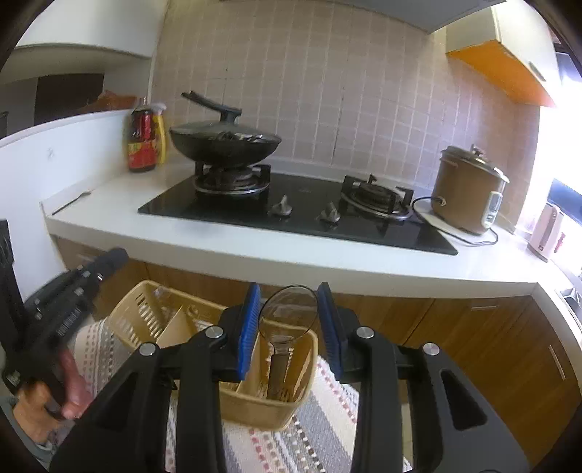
Measured from the camera, the closer of the point at (129, 334) and the yellow basket near (269, 404) is the yellow basket near (269, 404).
The straight-line distance between the point at (129, 334) and the point at (297, 311) is 17.0 cm.
Measured from the camera, the point at (189, 318) is 20.3 cm away.
In camera coordinates, the point at (297, 311) has a depth of 12.6 cm.
